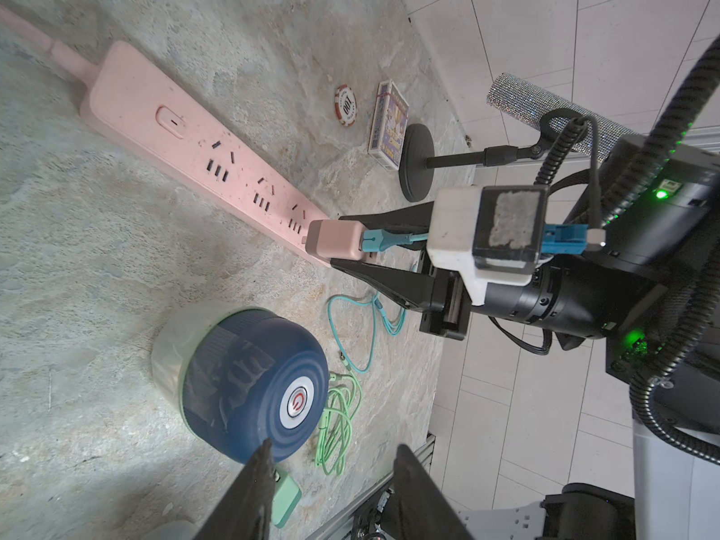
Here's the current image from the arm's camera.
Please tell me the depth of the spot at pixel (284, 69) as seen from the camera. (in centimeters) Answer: 28
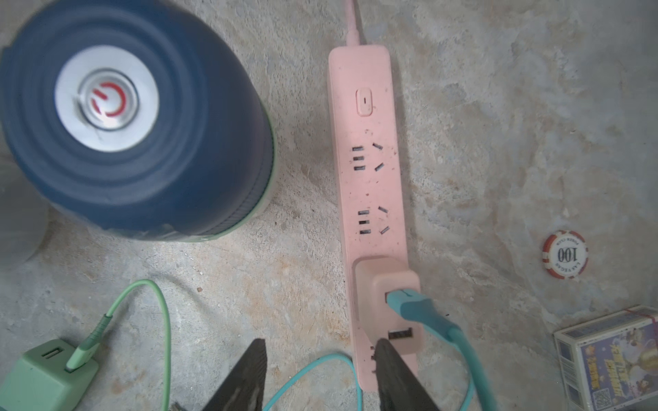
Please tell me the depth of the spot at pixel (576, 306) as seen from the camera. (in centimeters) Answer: 21
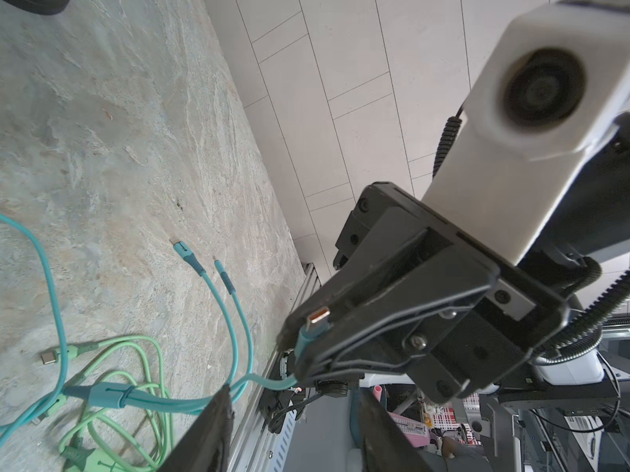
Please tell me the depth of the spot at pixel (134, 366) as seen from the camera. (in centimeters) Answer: 24
